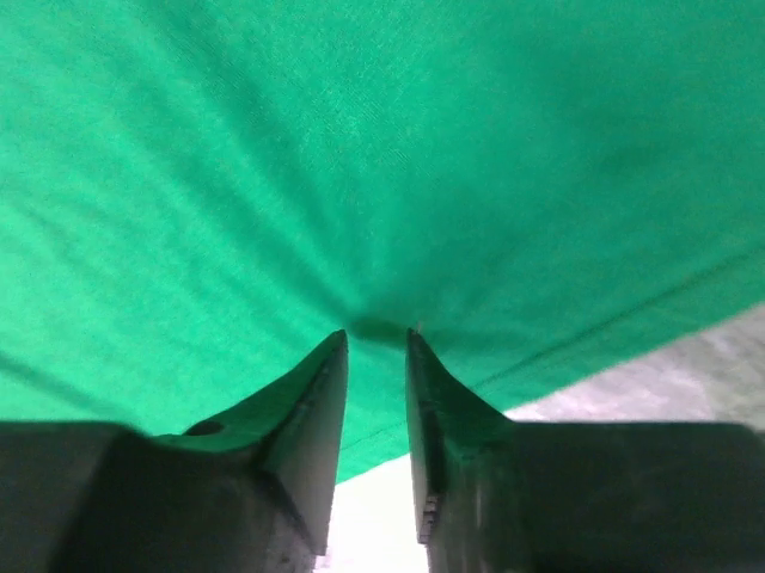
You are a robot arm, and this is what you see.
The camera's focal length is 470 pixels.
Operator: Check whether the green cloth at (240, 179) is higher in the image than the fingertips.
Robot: yes
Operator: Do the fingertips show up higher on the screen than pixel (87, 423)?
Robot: yes
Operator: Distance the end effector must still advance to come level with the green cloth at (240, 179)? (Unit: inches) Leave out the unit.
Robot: 0.8
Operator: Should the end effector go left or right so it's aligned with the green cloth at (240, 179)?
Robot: left
